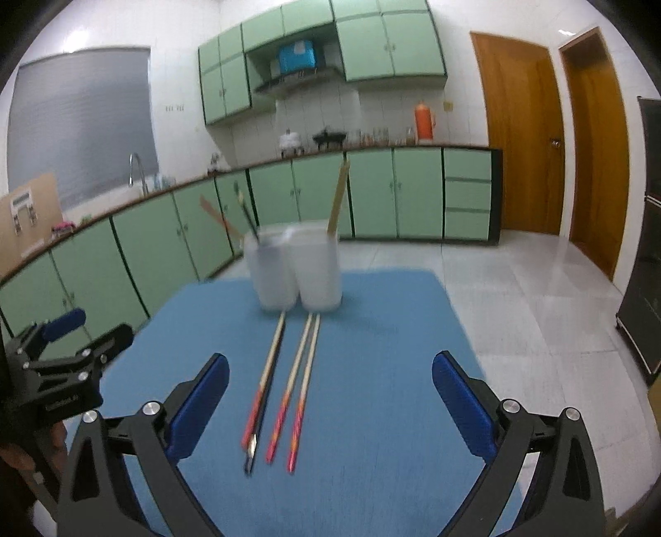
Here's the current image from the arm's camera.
Report the depth value at the chopsticks @ [285, 397]. Give it in cm. Format: JSON
Answer:
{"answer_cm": 25.4}
In this photo, does the blue mat @ [372, 475] lie less than 30 centimeters from the point the shot was taken from? Format: JSON
Answer:
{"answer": true}
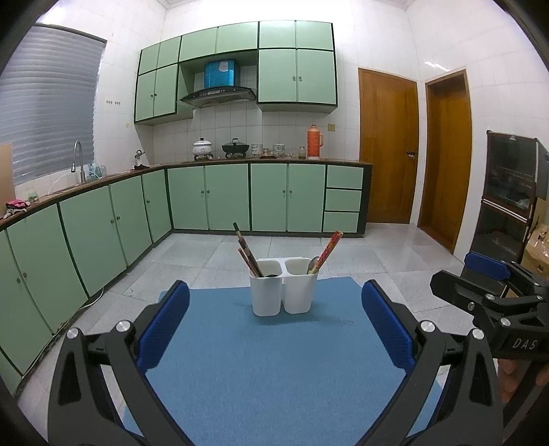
Report the depth value at the blue mat @ [275, 371]. Give it in cm. Format: JSON
Answer:
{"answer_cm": 32.4}
In this photo, does point [324, 101] lie less than 400 centimeters from the point the shot was taken from? Format: JSON
Answer:
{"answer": true}
